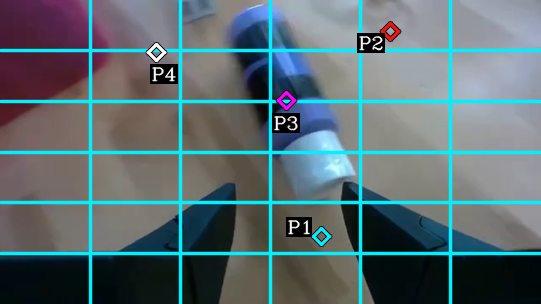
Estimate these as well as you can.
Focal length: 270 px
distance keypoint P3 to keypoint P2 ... 9.7 cm
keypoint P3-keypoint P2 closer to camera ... keypoint P3
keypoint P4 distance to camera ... 18.0 cm
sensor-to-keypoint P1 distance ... 12.2 cm
